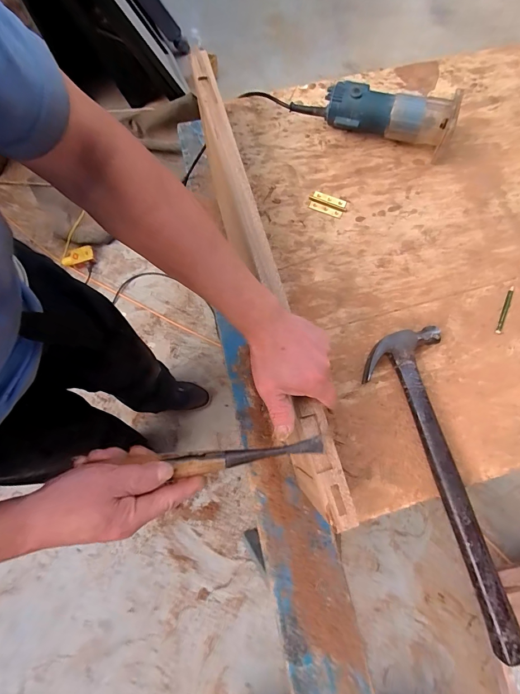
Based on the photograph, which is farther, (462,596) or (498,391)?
(462,596)

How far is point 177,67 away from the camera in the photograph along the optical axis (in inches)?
59.00

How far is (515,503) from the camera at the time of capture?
3.761ft

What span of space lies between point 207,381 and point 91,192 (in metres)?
1.003

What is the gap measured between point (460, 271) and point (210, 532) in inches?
40.73

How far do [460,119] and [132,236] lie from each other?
0.684 m

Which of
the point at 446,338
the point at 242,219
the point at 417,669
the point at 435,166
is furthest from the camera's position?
the point at 417,669

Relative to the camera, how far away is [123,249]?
135.3 cm

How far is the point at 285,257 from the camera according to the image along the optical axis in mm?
564

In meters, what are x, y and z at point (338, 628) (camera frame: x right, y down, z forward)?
(0.142, 0.504, 0.633)

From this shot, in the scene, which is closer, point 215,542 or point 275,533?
point 275,533

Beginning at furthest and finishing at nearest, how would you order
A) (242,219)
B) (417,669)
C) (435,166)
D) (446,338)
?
(417,669) → (435,166) → (446,338) → (242,219)

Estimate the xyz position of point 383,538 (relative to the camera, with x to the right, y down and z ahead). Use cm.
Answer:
(39.5, 60.7, 110.1)

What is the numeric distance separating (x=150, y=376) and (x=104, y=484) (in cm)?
66.5

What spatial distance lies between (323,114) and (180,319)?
0.879 metres

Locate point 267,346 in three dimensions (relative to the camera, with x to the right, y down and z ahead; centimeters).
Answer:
(0.8, -0.1, 36.4)

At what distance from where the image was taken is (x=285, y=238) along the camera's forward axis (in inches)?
22.53

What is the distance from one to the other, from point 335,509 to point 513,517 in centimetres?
115.4

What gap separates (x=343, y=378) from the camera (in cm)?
51.2

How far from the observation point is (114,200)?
29.7cm

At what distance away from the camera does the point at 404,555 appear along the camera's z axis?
3.568 feet

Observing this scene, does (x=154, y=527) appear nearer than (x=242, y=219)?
No

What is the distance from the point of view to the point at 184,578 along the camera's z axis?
3.577 feet
